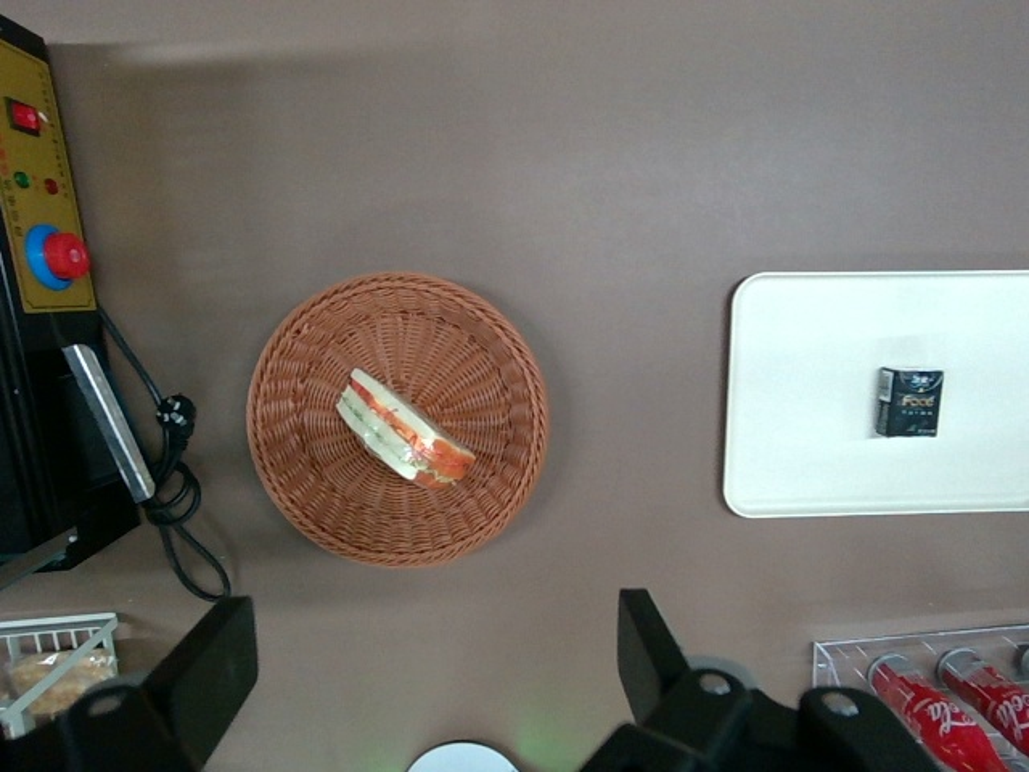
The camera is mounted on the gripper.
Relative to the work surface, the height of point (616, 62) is 0.0 centimetres.
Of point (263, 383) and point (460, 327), point (263, 383) is higher.
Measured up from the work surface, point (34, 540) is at 13.0 centimetres.
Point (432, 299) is 3.5 centimetres above the work surface.
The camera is 65.3 centimetres above the work surface.
